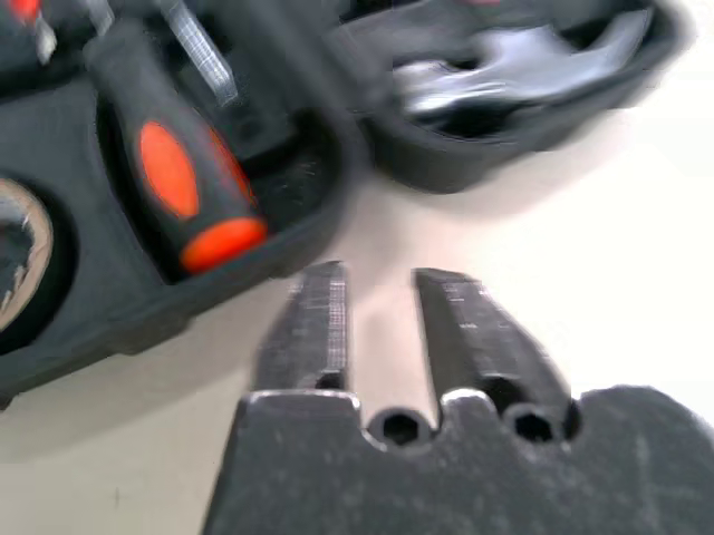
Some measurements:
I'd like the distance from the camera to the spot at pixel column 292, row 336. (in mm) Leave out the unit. 72
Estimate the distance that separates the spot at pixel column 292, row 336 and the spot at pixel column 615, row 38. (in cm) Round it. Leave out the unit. 17
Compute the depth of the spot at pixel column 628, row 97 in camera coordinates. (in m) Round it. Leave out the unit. 0.16
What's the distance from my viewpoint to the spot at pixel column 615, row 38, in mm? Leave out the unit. 161
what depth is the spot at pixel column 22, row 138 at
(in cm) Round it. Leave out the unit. 14
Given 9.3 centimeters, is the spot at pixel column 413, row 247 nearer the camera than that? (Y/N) N
